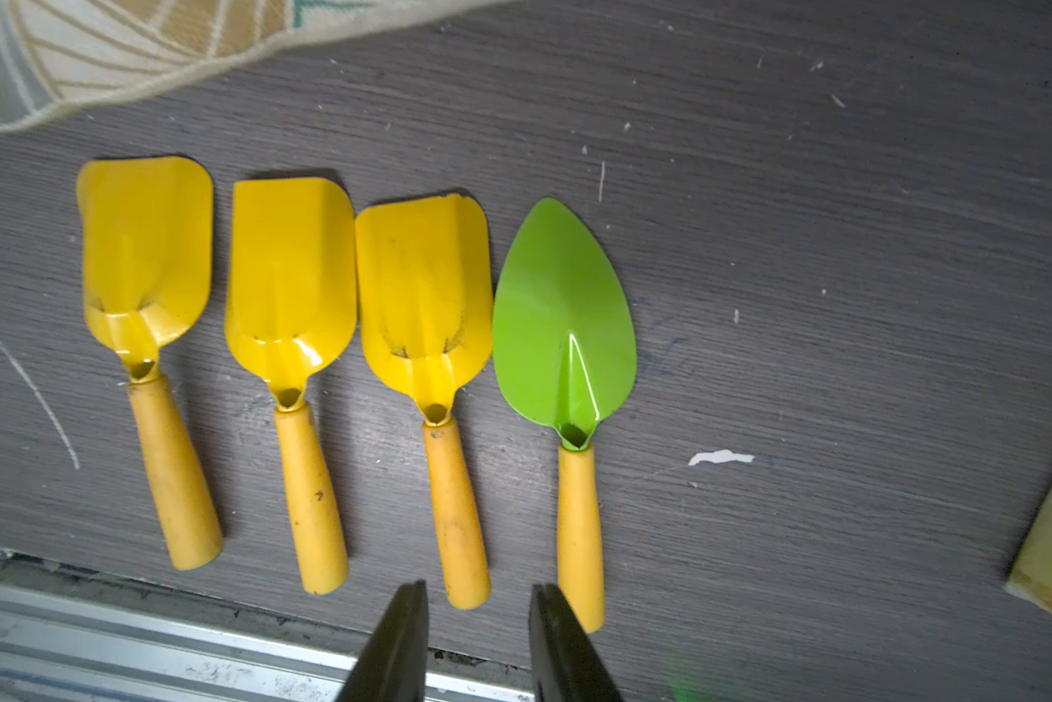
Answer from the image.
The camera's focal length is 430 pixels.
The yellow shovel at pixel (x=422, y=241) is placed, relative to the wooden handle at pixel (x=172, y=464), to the right in this shot.
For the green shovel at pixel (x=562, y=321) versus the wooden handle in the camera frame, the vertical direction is up.
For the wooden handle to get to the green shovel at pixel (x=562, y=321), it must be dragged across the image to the right.
